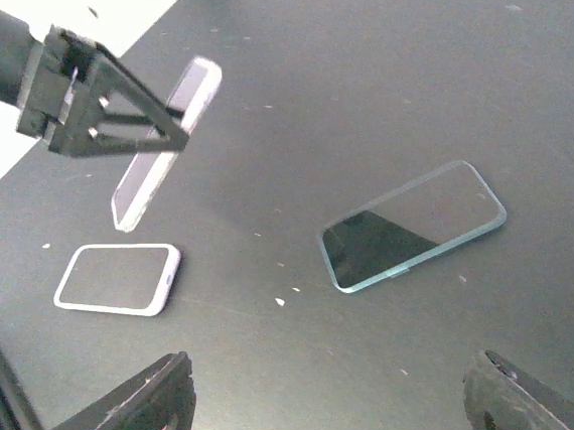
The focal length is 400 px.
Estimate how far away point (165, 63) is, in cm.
64.3
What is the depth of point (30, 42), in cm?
24.5
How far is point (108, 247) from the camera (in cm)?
45.4
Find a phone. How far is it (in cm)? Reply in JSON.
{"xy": [448, 206], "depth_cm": 33.0}
